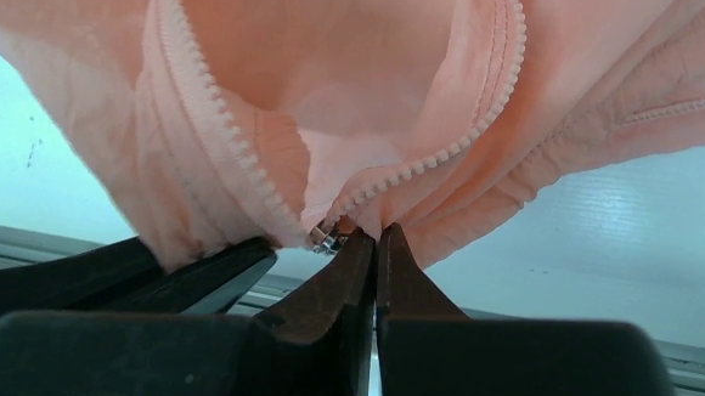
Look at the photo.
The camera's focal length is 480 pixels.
Seen from the wrist camera, the small metal zipper slider at pixel (x=327, y=243) is offset from the fingertips by 1.4 cm to the left.
The zipper teeth at pixel (x=416, y=168) lies ahead of the gripper tips, along the gripper axis, by 0.7 cm.
To grasp the zipper teeth at pixel (x=416, y=168), the jaws have to slide right.
